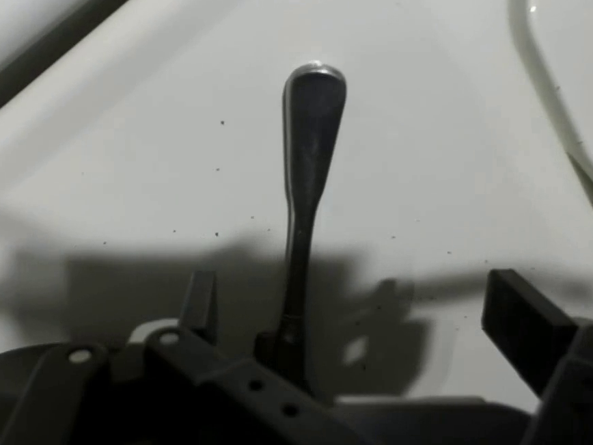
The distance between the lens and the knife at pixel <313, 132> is 7.8 inches.
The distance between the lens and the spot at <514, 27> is 8.2 inches.
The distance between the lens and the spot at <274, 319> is 9.4 inches.
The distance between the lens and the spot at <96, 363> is 4.0 inches.
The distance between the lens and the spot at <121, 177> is 8.1 inches.
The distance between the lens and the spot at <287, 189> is 8.4 inches.
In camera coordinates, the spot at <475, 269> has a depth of 9.3 inches.
